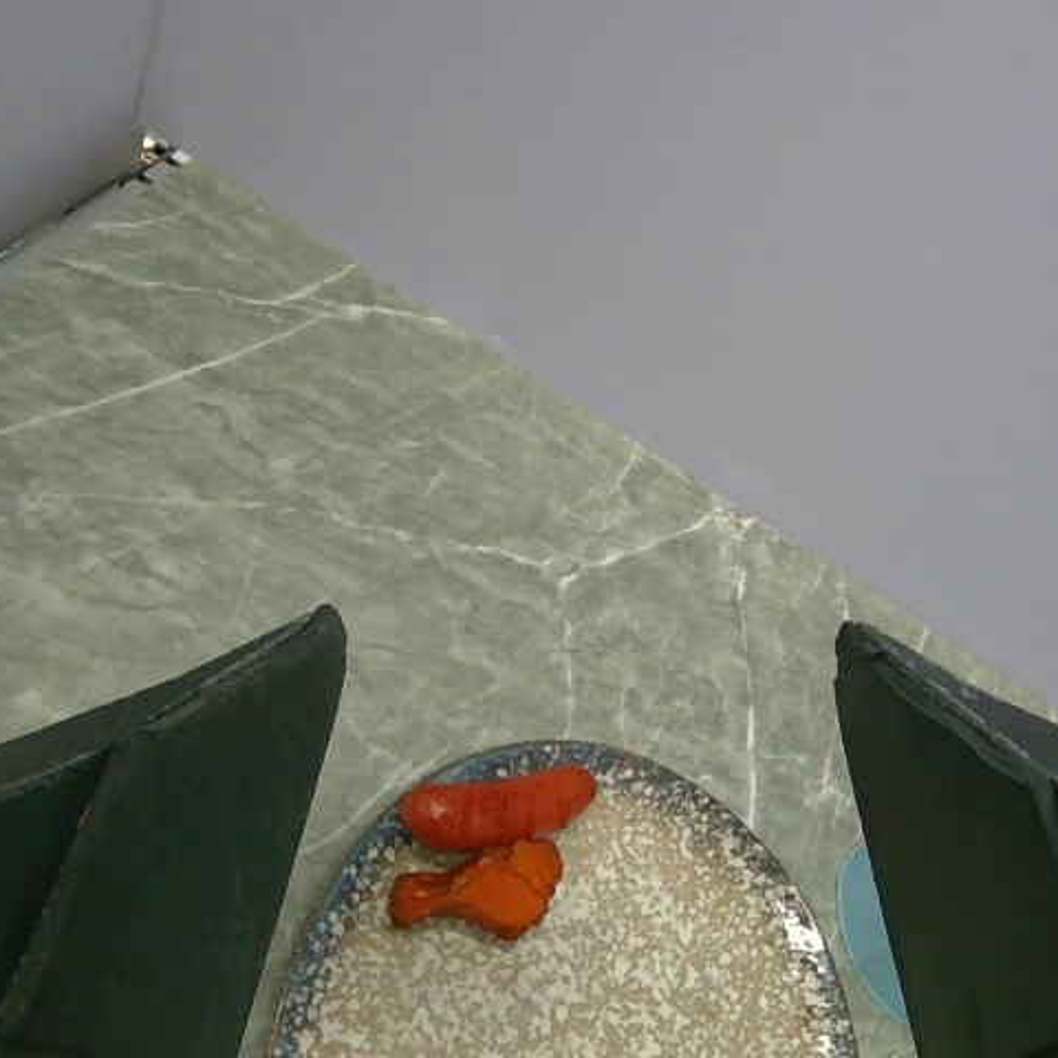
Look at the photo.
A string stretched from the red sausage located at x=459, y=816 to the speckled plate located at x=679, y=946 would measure thirteen centimetres.
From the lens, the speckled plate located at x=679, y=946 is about forty-one centimetres away.
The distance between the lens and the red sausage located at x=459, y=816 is thirty-five centimetres.
